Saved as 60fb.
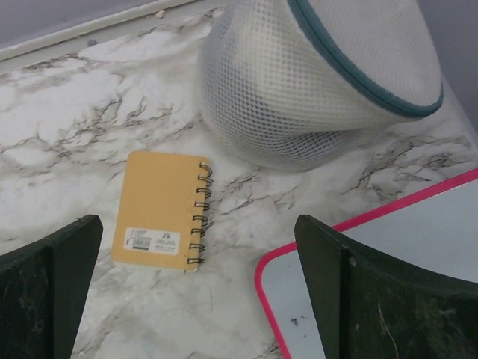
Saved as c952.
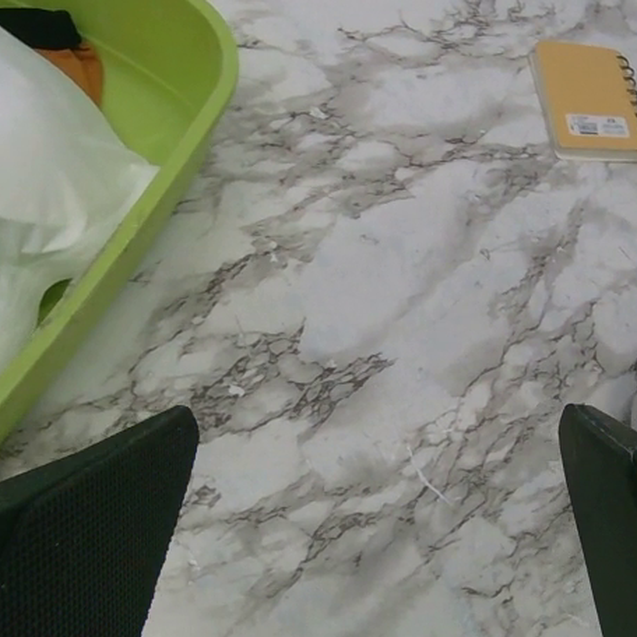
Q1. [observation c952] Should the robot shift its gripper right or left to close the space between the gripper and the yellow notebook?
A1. Right.

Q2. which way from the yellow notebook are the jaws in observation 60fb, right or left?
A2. Right.

